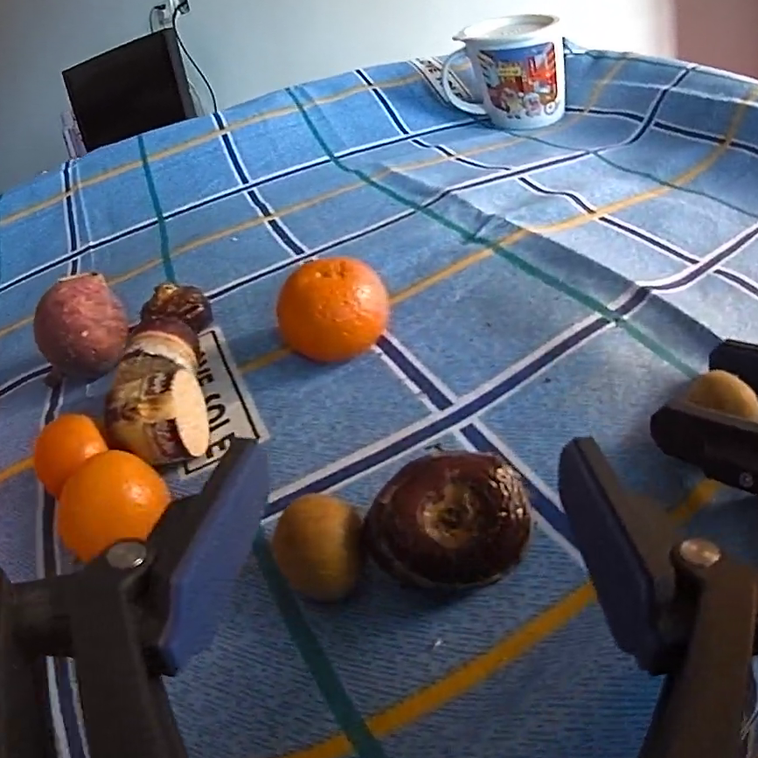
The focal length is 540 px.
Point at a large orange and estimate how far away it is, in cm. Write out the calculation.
Position in the image: (331, 309)
Edge pixels: (275, 310), (390, 310)
Size in pixels = 390 - 275 = 115 px
Physical size ≈ 4.6 cm
Depth = focal length · physical size / size in pixels = 540 · 4.6 / 115 = 21.6 cm
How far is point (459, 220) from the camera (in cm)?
30.5
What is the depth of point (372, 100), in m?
0.494
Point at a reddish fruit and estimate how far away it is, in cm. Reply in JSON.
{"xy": [80, 325], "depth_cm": 21.1}
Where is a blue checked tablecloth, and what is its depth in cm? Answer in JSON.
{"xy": [601, 200], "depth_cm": 31.1}
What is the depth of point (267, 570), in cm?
13.8
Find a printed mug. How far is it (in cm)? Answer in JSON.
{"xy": [511, 67], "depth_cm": 42.9}
